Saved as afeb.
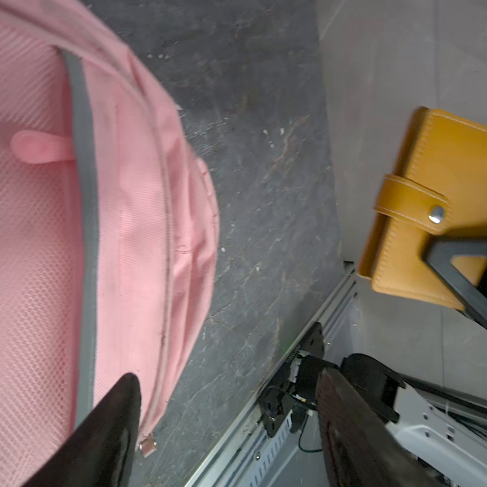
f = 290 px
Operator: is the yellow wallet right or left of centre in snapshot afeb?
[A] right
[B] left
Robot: A
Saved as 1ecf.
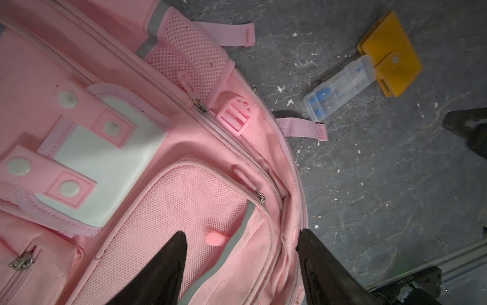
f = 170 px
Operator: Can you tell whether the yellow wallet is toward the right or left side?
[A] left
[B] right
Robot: B
